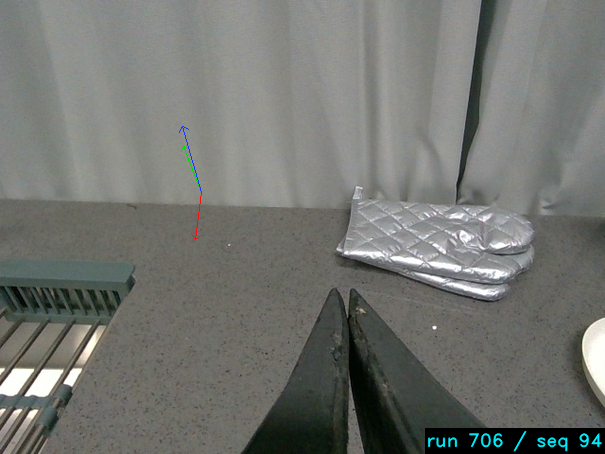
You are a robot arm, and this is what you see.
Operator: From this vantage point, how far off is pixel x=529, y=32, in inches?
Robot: Approximately 18.1 inches.
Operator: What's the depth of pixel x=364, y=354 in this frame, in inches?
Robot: Somewhere near 3.0 inches.
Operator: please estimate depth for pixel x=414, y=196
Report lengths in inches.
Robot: 23.5 inches, roughly.
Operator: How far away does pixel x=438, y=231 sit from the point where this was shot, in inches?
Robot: 19.9 inches.
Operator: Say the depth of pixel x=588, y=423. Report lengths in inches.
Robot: Looks like 13.4 inches.
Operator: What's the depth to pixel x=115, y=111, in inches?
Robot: Looks like 21.4 inches.
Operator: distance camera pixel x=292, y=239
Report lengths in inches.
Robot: About 22.5 inches from the camera.
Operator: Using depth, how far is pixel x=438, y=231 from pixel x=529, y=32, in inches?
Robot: About 10.5 inches apart.
